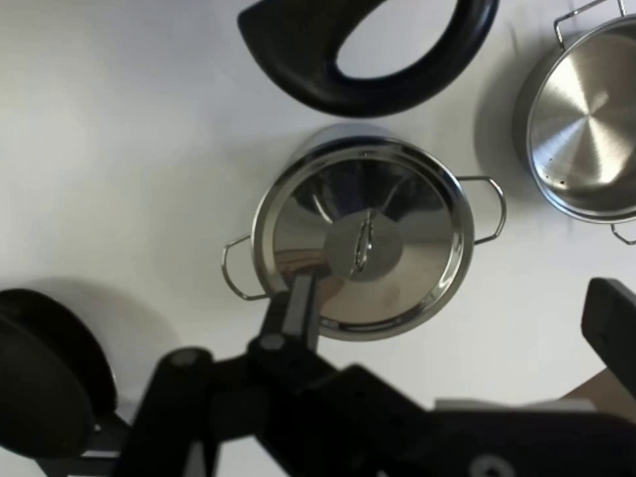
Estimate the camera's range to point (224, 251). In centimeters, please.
28.8 cm
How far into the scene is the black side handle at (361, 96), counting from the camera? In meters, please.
0.151 m
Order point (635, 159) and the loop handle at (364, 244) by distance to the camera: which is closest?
the loop handle at (364, 244)
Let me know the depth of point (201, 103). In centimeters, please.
26.1 cm
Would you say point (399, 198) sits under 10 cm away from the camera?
nope
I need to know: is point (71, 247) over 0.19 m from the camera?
yep
